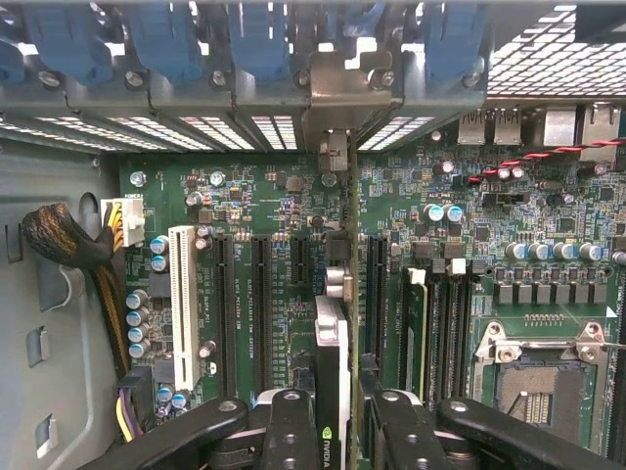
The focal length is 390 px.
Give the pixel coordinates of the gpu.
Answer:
(333,338)

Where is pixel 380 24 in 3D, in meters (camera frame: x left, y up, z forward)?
(-0.015, 0.048, 0.086)

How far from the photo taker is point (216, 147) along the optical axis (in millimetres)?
179

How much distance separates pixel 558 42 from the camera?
10.7cm

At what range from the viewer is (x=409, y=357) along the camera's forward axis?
8.15 inches

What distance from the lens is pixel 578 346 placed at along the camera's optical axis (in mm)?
209

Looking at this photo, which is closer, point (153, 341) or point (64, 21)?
point (64, 21)

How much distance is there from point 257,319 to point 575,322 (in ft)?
0.58

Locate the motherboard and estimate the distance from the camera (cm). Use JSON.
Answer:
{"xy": [245, 196], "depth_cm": 20.4}

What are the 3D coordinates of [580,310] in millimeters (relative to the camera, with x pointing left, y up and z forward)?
(-150, -40, 213)

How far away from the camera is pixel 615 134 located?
174mm

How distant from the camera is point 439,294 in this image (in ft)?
0.68

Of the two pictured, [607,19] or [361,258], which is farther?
[361,258]

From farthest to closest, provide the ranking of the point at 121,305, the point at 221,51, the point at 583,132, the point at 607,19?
the point at 121,305
the point at 583,132
the point at 221,51
the point at 607,19

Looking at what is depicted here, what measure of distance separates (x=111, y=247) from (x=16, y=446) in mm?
80

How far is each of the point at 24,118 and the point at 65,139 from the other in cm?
4.7

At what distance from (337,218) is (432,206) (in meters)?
0.05

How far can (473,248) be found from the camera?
20.8 cm

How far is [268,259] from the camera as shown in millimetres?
204
